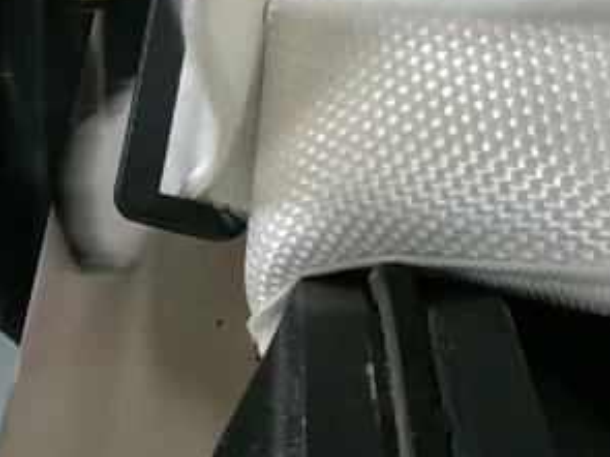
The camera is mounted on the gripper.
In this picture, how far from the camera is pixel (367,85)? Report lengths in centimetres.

approximately 7.3 centimetres

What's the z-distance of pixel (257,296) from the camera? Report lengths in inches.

approximately 3.3 inches

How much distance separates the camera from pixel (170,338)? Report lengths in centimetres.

approximately 17.3 centimetres

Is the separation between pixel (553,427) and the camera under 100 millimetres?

yes

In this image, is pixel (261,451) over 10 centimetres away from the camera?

no

